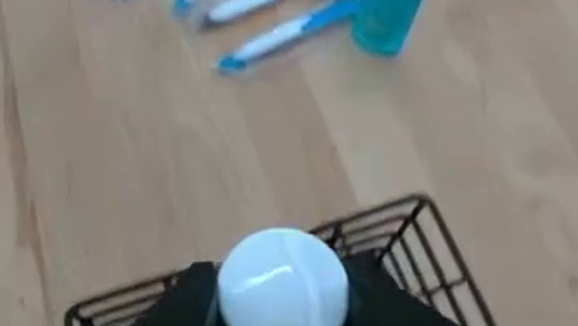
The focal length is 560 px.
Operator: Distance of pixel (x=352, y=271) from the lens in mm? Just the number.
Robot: 98
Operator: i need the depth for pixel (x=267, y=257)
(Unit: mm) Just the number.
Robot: 91
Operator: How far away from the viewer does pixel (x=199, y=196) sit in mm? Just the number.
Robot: 331
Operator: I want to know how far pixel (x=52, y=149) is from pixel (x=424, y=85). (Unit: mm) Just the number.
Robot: 243
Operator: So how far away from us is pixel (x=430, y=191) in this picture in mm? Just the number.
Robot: 346
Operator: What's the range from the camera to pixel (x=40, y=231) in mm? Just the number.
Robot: 312
